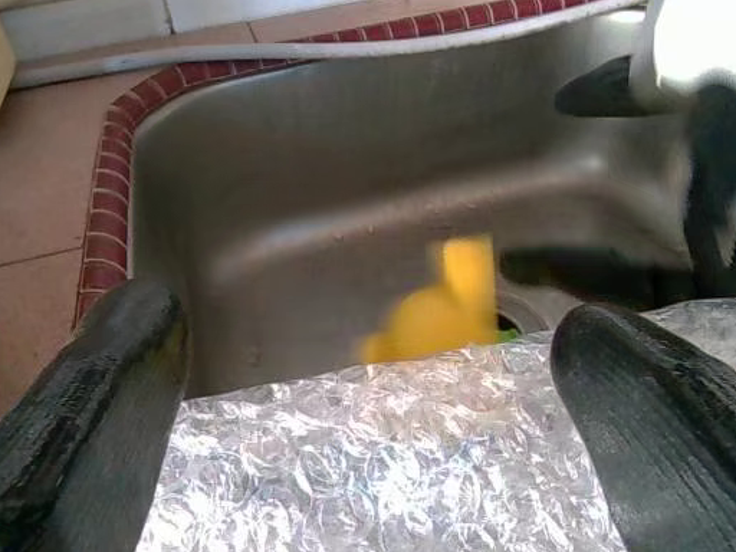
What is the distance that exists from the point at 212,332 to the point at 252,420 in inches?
10.88

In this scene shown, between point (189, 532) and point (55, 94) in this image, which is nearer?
point (189, 532)

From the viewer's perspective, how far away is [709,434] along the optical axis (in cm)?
6.7

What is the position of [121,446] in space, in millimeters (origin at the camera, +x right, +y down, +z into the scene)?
(-31, 21, 69)

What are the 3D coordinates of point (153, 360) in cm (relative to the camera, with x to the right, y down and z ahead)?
(-3.1, 1.2, 8.0)

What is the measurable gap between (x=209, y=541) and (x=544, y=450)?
0.220 ft

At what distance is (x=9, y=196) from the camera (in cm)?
27.1

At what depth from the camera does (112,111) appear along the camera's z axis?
34.1cm

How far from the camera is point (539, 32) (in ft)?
1.400

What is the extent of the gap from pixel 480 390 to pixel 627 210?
1.352 ft

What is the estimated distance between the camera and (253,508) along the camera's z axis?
0.109 m

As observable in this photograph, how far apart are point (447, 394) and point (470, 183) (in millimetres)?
390

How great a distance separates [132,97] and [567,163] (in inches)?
13.78

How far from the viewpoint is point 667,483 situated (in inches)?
2.86

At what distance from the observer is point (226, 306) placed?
41.0cm

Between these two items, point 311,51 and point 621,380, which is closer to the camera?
point 621,380

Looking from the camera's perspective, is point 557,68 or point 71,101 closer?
point 71,101

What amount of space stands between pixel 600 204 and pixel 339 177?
0.220 metres

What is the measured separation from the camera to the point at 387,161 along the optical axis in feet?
1.499

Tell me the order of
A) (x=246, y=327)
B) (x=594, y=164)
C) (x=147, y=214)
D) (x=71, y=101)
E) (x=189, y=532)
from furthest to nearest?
(x=594, y=164), (x=246, y=327), (x=71, y=101), (x=147, y=214), (x=189, y=532)

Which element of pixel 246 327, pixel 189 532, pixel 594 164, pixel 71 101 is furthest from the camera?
pixel 594 164

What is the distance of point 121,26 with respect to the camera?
0.422 meters

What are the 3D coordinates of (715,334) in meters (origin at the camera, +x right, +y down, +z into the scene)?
(0.080, 0.014, 0.137)
